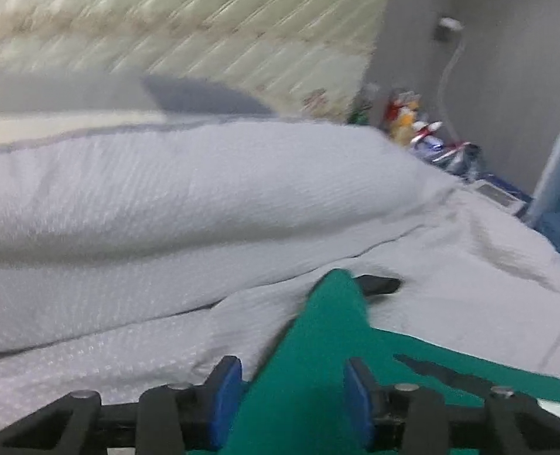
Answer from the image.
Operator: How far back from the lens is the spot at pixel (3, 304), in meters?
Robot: Estimated at 0.222 metres.
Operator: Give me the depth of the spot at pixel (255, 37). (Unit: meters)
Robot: Close to 0.691 metres.
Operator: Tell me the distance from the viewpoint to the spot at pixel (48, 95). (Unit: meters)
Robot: It's about 0.376 metres away.
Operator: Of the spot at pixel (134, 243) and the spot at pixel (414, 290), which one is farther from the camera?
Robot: The spot at pixel (414, 290) lies farther out.
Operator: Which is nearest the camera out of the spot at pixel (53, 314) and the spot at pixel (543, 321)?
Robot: The spot at pixel (53, 314) is nearer the lens.
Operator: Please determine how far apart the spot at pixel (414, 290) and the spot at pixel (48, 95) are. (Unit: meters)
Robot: Estimated: 0.417 metres.
